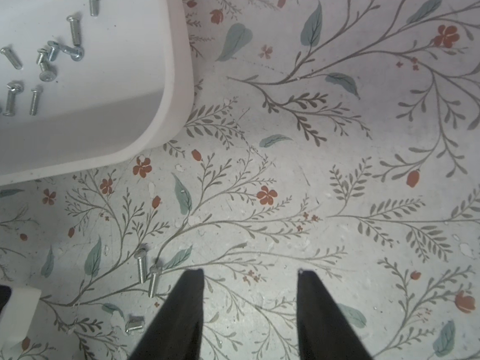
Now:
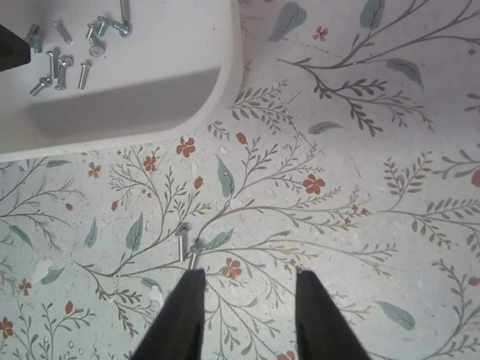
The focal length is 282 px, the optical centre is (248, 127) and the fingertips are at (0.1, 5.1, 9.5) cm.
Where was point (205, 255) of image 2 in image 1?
[165, 274]
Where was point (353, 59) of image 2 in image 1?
[297, 74]
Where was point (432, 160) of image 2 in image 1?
[372, 165]
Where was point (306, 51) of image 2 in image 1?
[254, 69]
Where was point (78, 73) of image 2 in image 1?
[29, 98]
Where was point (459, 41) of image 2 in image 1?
[388, 55]
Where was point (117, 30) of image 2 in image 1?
[68, 54]
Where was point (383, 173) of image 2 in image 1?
[329, 180]
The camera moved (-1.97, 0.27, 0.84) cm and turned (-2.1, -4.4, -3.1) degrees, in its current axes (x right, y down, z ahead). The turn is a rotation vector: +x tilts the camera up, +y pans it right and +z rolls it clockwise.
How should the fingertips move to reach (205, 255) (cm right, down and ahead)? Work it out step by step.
Same point in image 1: (165, 274)
Lens distortion: small
Corrected for the turn = (165, 274) rotated by (2.1, 4.4, 3.1) degrees = (182, 254)
Parallax in x = 182 - 205 = -23 px
Pixels from centre = 182 - 248 = -66 px
Depth = (focal length × move right - pixels from centre × move ahead) / parallax = (282 × (-1.97) - (-66) × 0.84) / (-23) = (-555.54 - (-55.44)) / (-23) = -500.1 / (-23) = 21.7 cm
Right of the camera ≈ -3.3 cm
Down from the camera ≈ 9.2 cm
Offset = (right, down, depth) - fingertips = (-3.3, 9.2, 21.7) - (0.1, 5.1, 9.5) = (-3.4, 4.1, 12.2) cm
Between the fingers? no
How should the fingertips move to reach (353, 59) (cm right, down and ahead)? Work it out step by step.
Same point in image 1: (297, 74)
Lens distortion: small
Corrected for the turn = (297, 74) rotated by (2.1, 4.4, 3.1) degrees = (323, 66)
Parallax in x = 323 - 353 = -30 px
Pixels from centre = 323 - 248 = 75 px
Depth = (focal length × move right - pixels from centre × move ahead) / parallax = (282 × (-1.97) - 75 × 0.84) / (-30) = (-555.54 - 63) / (-30) = -618.54 / (-30) = 20.6 cm
Right of the camera ≈ 7.7 cm
Down from the camera ≈ -4.6 cm
Offset = (right, down, depth) - fingertips = (7.7, -4.6, 20.6) - (0.1, 5.1, 9.5) = (7.6, -9.7, 11.1) cm
Between the fingers? no
